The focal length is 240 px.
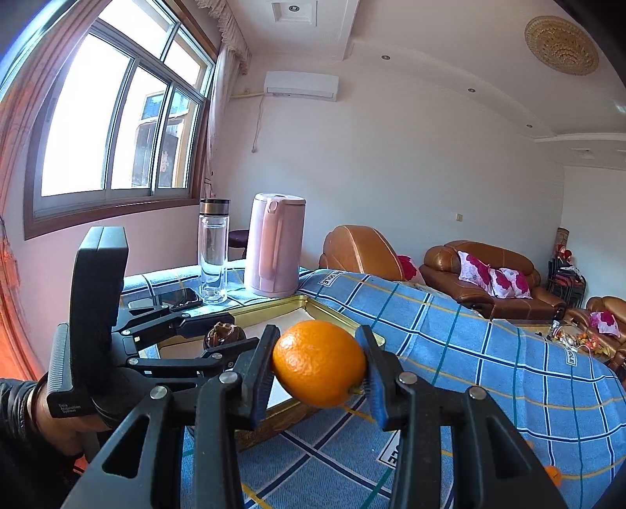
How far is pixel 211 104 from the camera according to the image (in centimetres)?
173.4

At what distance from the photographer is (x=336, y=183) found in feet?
8.078

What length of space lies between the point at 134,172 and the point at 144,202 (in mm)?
280

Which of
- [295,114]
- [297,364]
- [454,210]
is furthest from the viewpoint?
[454,210]

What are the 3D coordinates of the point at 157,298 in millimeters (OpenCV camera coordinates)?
(-335, 61, 428)

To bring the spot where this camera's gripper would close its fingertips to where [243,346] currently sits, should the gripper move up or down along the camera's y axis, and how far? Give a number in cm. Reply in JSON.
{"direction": "down", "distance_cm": 2.3}

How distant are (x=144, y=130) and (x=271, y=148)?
4.631 feet

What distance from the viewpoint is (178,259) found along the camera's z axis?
182.7 cm

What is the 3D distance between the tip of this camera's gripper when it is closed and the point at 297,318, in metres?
0.316

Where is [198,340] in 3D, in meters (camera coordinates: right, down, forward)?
(-0.181, 0.110, 0.329)

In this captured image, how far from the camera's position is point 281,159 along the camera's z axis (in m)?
2.377

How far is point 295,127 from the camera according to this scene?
2.267 m

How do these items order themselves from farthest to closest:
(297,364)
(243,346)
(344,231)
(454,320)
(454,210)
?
(454,210)
(344,231)
(454,320)
(243,346)
(297,364)

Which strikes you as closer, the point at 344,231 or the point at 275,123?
the point at 344,231

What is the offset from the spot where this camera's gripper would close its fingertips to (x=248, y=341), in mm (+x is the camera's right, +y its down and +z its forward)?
(-55, 21, 53)

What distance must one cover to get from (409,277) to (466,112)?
239.6 cm

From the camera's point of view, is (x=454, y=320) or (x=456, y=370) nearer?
(x=456, y=370)

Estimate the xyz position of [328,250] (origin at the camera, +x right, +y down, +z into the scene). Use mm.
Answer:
(104, -155, 1988)

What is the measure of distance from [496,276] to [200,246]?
8.994ft

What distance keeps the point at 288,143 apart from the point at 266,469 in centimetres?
266.7

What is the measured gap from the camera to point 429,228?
259.6 cm

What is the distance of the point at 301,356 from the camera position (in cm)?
8.6

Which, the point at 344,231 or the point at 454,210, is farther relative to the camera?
the point at 454,210

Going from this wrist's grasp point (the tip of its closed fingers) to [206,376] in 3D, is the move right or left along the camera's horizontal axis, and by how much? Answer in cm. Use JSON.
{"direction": "left", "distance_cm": 7.2}

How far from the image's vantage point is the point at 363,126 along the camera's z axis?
226.8cm

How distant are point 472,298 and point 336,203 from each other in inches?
66.64

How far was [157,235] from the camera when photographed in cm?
148.4
